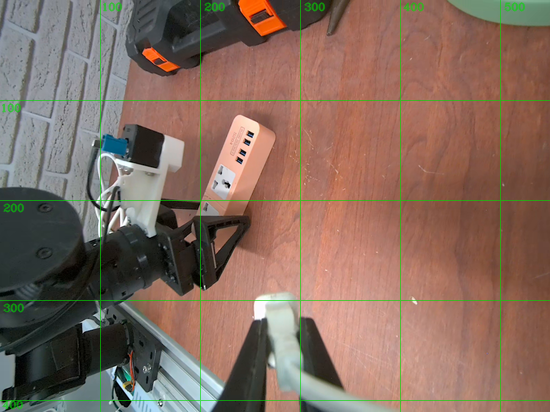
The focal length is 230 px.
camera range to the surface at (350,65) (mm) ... 236
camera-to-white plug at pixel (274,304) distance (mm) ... 93
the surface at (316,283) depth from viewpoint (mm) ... 235
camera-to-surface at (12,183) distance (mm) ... 525
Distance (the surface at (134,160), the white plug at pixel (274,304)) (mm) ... 190
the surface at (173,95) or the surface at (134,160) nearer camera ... surface at (134,160)
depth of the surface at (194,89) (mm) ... 411
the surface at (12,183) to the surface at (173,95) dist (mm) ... 405
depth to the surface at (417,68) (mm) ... 196
